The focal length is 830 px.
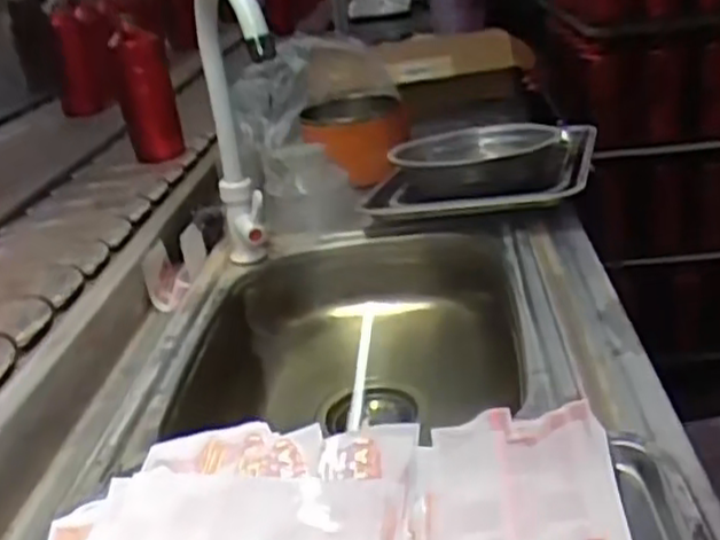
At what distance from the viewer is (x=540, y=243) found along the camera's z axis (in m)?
0.858

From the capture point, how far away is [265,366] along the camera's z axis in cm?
94.2

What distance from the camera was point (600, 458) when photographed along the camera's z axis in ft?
1.627

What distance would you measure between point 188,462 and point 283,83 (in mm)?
684

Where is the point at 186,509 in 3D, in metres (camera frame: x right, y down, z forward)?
(-0.107, 0.148, 0.520)

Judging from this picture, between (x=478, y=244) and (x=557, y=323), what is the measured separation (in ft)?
0.676

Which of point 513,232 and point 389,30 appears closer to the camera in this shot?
point 513,232

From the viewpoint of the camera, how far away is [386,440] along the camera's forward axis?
53.0 centimetres

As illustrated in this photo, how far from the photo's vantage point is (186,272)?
3.112 ft

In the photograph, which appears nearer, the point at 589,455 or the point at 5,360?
the point at 589,455

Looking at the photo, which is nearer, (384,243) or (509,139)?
(384,243)

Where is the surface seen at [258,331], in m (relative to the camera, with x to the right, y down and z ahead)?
(-0.112, 0.068, 0.924)

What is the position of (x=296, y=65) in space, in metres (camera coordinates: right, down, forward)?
(-0.085, -0.275, 1.121)

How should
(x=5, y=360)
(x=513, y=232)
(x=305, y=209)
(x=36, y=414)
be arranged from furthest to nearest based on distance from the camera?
(x=305, y=209)
(x=513, y=232)
(x=5, y=360)
(x=36, y=414)

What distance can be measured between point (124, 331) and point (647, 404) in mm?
508

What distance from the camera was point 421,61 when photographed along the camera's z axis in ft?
4.422

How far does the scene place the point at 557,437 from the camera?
512 mm

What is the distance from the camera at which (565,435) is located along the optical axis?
20.17 inches

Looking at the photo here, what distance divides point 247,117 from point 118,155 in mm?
291

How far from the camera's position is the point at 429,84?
142.2 centimetres

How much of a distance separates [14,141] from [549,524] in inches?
51.14

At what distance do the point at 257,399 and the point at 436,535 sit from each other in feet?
1.611

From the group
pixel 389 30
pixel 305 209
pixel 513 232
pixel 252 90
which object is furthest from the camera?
pixel 389 30
